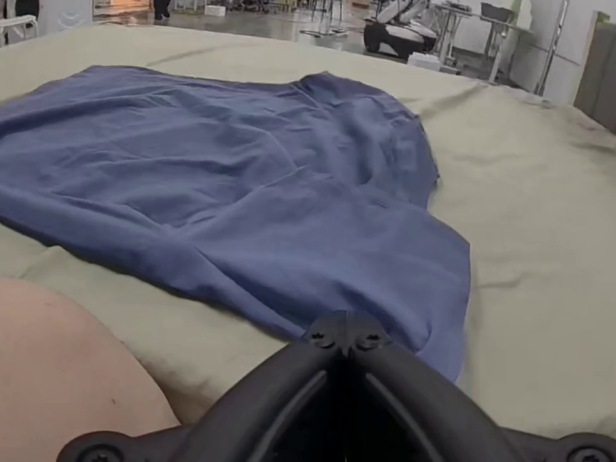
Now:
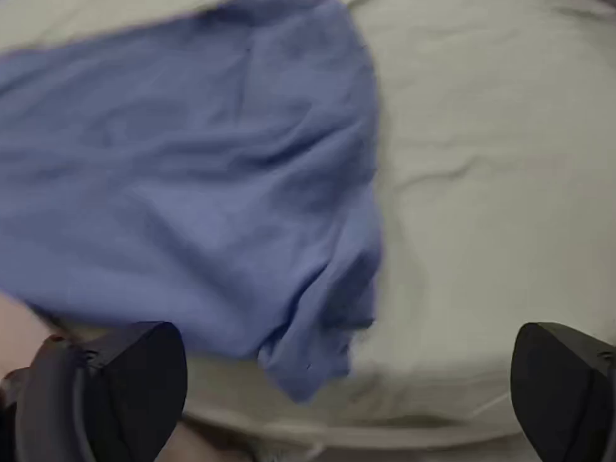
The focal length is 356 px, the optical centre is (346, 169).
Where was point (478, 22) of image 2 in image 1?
[512, 153]
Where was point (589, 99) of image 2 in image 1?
[609, 227]
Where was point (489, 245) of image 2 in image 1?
[538, 346]
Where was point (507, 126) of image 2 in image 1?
[544, 248]
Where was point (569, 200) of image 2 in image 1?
[598, 311]
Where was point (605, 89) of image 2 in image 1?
out of view
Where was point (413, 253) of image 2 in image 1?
[479, 350]
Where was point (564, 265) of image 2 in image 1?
[598, 363]
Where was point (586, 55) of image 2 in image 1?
[604, 186]
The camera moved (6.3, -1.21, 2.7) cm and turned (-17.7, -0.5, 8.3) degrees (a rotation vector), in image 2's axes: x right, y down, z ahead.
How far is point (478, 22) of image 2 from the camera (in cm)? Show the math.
Match in image 1: (512, 153)
Lens distortion: too large to triangulate
Depth by eye ≈ 48.0 cm
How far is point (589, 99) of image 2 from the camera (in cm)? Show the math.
Match in image 1: (609, 227)
Lens distortion: too large to triangulate
Depth by eye ≈ 35.2 cm
